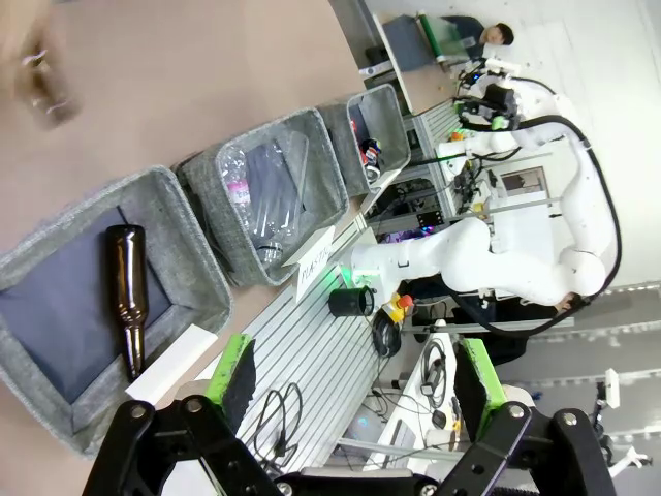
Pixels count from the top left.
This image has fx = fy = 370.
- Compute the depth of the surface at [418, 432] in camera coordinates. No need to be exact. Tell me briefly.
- The distance from the camera to the surface at [418, 432] is 112 cm.
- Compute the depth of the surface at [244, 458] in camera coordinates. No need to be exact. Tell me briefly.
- The distance from the camera to the surface at [244, 458] is 8 cm.
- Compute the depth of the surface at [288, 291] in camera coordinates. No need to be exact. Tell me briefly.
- The distance from the camera to the surface at [288, 291] is 91 cm.
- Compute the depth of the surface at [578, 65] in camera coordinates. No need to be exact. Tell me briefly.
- The distance from the camera to the surface at [578, 65] is 265 cm.
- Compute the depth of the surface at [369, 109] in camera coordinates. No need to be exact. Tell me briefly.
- The distance from the camera to the surface at [369, 109] is 98 cm.
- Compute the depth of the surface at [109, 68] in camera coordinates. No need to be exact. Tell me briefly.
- The distance from the camera to the surface at [109, 68] is 43 cm.
